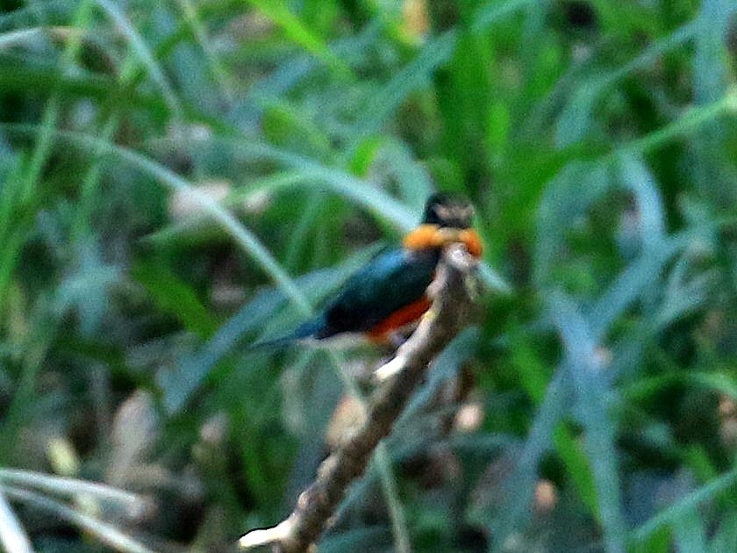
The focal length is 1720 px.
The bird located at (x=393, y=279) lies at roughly 24.7 inches from the camera.
